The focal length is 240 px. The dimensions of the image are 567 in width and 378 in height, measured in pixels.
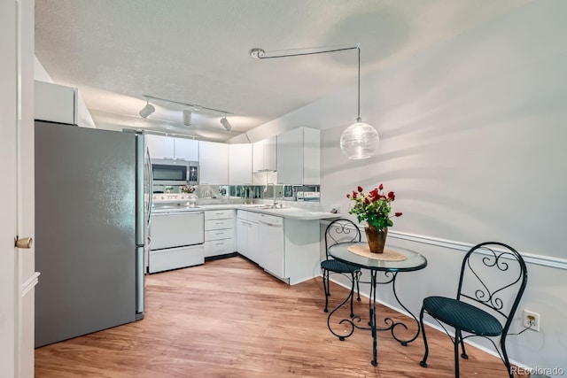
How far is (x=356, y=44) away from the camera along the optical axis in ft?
6.75

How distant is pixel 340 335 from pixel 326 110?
2609 mm

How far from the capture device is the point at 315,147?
3295 millimetres

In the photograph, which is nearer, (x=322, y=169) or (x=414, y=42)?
(x=414, y=42)

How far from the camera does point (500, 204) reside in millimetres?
1726

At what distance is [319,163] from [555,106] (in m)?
2.20

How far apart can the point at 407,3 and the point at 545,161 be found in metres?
1.38

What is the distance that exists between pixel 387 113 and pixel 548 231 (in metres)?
1.55

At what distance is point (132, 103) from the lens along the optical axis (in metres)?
3.47

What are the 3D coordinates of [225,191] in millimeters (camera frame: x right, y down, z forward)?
(-1246, 57, 5082)

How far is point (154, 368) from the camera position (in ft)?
5.42

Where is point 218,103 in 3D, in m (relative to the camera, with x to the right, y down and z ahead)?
(-0.96, -1.26, 3.47)

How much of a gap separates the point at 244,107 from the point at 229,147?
1.31 metres

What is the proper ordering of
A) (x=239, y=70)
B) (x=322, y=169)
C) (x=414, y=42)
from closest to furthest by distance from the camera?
(x=414, y=42) → (x=239, y=70) → (x=322, y=169)

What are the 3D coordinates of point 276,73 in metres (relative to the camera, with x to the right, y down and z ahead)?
(-0.07, -1.25, 2.58)

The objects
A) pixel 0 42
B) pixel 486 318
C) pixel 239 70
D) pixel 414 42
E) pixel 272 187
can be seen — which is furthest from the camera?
pixel 272 187

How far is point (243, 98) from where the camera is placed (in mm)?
3309

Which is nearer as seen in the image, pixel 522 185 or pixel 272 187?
pixel 522 185

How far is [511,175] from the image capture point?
1.67 m

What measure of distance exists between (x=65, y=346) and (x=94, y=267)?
600mm

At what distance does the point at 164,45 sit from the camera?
207 cm

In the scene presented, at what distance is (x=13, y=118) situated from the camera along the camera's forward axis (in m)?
0.98

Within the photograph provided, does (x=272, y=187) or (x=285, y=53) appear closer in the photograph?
(x=285, y=53)
